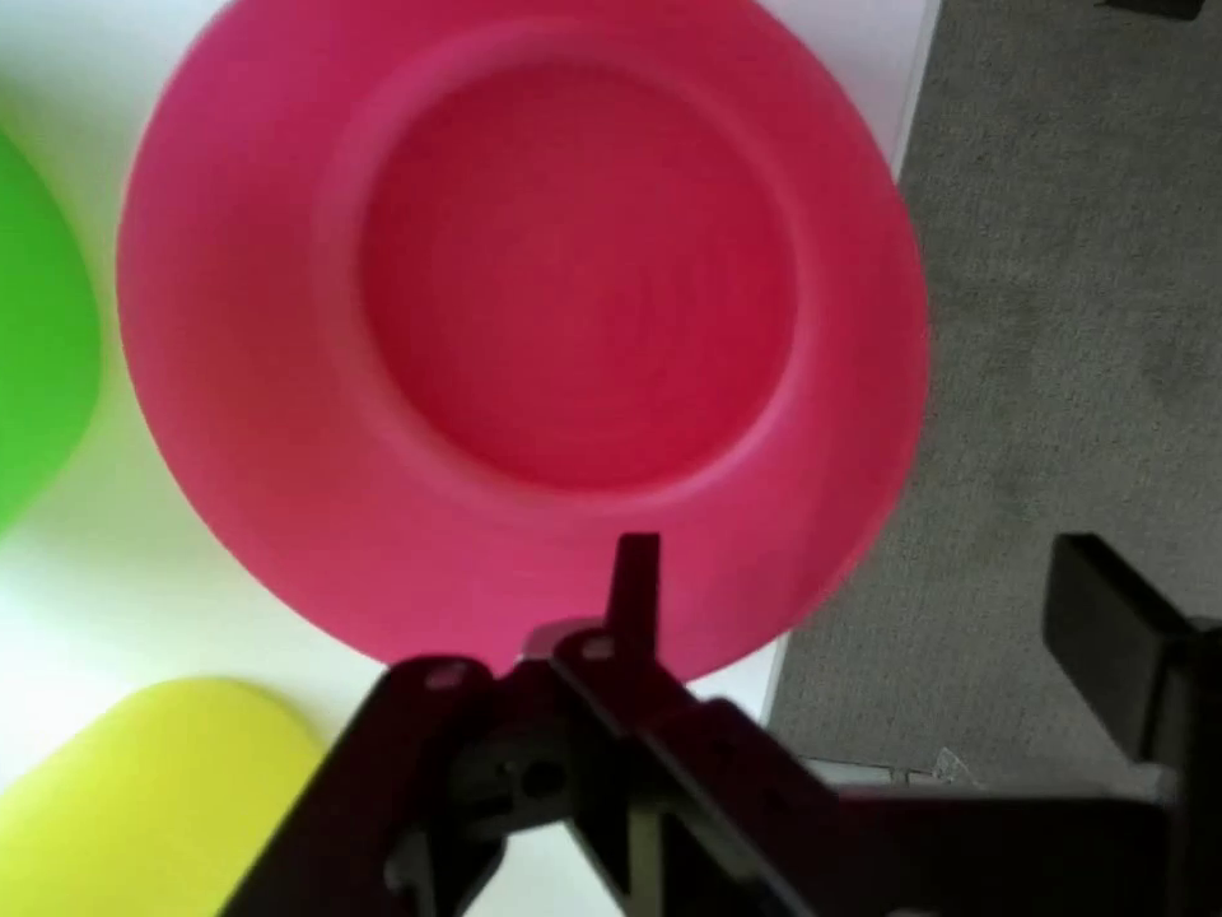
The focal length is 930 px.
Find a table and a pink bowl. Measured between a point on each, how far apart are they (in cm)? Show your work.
Table: at (97, 605), depth ≈ 21.8 cm
Pink bowl: at (579, 282), depth ≈ 17.9 cm
Gap across the image ≈ 13.5 cm
Depth gap = 21.8 - 17.9 = 3.9 cm
Distance = sqrt(gap across the image^2 + depth gap^2) = sqrt(13.5^2 + 3.9^2) = 14.1 cm
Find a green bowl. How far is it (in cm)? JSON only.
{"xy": [15, 331], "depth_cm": 15.7}
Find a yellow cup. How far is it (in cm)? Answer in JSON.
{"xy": [130, 810], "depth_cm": 18.1}
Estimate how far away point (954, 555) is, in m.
1.057
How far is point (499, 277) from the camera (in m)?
0.180
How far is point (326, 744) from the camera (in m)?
0.231
